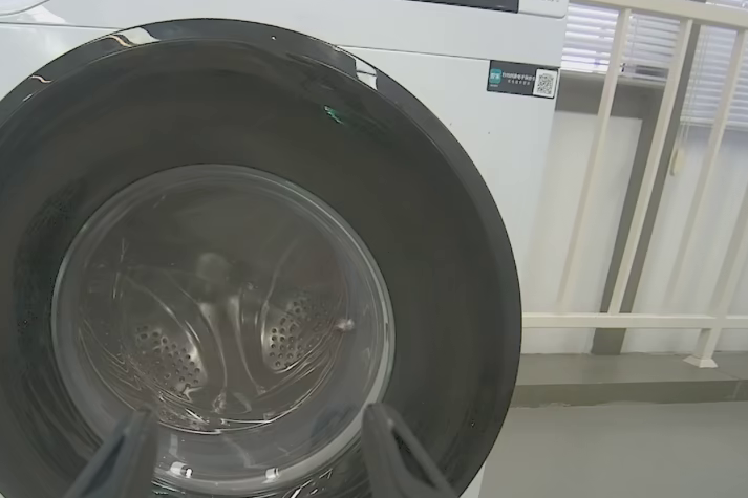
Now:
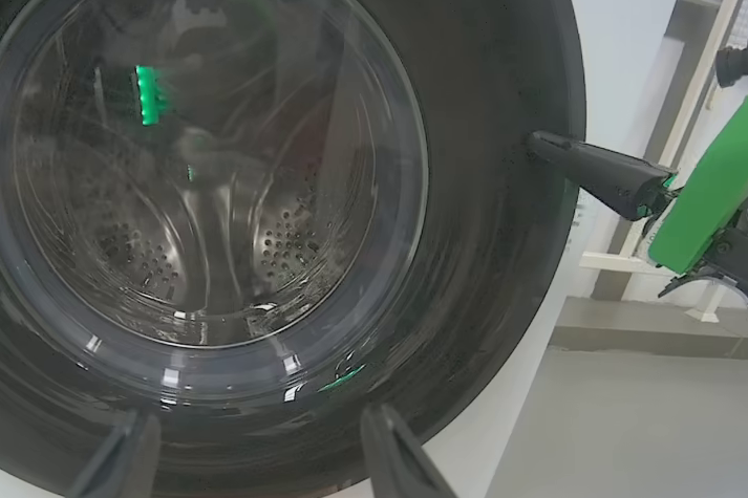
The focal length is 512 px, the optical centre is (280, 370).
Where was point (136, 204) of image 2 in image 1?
[163, 316]
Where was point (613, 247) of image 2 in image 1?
[604, 307]
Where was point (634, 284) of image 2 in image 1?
[630, 338]
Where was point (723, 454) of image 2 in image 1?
[726, 495]
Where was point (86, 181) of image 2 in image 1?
[128, 308]
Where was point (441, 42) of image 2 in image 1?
[376, 200]
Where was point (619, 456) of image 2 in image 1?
out of view
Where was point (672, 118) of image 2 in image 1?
[640, 187]
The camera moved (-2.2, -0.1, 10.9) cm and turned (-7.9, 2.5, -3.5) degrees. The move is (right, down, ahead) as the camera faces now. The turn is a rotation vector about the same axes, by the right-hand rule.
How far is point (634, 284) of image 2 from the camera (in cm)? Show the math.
In image 1: (630, 338)
Lens distortion: small
Without the rotation = (630, 338) rotated by (7.9, -2.5, 3.5) degrees = (607, 289)
Shift in x = 607 − 634 = -27 px
Pixels from centre = 607 − 280 = 327 px
Depth = (focal length × move right − pixels from centre × move ahead) ÷ shift = (512 × (-2.2) − 327 × 10.9) ÷ (-27) = (-1126.4 − 3564.3) ÷ (-27) = -4690.7 ÷ (-27) = 173.7 cm
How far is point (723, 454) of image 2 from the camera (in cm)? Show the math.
In image 1: (726, 495)
Lens distortion: too large to triangulate
Depth ≈ 107.3 cm
